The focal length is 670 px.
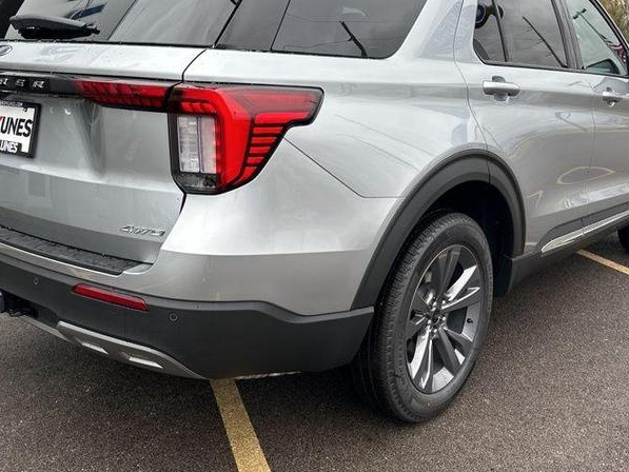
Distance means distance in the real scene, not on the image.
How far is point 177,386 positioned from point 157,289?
1.26 m

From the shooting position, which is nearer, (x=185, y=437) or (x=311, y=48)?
(x=311, y=48)

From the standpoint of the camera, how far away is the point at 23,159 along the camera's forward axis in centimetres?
223

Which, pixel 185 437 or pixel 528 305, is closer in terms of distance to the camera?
pixel 185 437

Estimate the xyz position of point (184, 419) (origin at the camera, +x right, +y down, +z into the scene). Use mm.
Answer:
(-531, 752, 2753)

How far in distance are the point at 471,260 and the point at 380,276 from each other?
736 millimetres

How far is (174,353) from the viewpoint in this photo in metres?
1.94

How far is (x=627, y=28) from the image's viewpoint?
47.4m

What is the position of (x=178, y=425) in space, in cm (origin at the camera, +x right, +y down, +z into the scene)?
(-55, 76, 271)

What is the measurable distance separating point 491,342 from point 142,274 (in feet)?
7.23

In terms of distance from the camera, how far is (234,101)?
1.83 m

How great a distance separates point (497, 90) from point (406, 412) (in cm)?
134

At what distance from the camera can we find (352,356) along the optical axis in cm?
228

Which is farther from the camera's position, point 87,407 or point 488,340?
point 488,340

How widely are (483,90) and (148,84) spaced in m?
1.39

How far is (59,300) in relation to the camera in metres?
2.10

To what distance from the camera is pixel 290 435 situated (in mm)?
2673

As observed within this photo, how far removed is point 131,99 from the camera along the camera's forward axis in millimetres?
1896

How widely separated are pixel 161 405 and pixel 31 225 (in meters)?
1.01

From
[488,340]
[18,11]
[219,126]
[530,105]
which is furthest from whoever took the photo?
[488,340]

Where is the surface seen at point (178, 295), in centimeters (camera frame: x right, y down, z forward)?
(-38, 17, 187)

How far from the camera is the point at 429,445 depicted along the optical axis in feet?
8.58

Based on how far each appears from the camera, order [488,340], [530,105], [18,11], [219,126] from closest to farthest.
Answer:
[219,126] < [18,11] < [530,105] < [488,340]
